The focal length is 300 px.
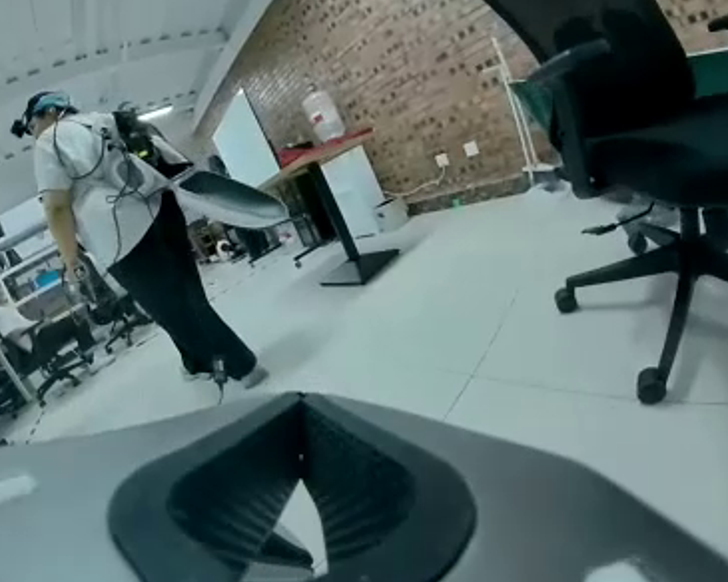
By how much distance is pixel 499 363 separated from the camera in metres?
0.786

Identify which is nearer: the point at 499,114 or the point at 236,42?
the point at 499,114

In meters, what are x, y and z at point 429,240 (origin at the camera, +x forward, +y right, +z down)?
(1.880, 0.413, -0.309)

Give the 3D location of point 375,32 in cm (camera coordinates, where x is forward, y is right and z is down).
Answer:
(174.0, 16.5, -183.6)

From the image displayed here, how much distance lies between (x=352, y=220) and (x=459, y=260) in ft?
4.310

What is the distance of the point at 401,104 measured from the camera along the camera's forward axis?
6.584ft

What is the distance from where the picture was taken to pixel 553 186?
1.605 metres

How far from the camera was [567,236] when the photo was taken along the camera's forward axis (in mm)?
1191

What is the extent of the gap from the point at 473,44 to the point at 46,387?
4.280 m

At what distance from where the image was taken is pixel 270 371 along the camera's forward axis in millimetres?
1184

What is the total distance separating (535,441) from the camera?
0.556 metres

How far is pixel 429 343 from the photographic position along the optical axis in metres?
0.983

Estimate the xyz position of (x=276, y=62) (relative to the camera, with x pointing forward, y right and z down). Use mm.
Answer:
(2381, -791, -2243)

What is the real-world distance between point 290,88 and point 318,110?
29.05 inches

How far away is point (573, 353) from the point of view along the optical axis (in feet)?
2.290

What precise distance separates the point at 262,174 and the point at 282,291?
49.78 inches

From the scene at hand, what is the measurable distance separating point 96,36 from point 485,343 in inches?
143.93

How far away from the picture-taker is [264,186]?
153.4 centimetres

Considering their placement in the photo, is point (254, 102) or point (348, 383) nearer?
point (348, 383)

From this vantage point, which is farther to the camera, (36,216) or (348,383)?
(36,216)

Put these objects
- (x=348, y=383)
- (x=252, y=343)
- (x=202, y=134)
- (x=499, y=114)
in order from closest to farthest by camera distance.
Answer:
(x=348, y=383)
(x=252, y=343)
(x=499, y=114)
(x=202, y=134)

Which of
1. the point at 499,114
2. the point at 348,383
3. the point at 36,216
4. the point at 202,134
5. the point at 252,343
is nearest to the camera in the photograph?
the point at 348,383

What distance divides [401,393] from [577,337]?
478mm
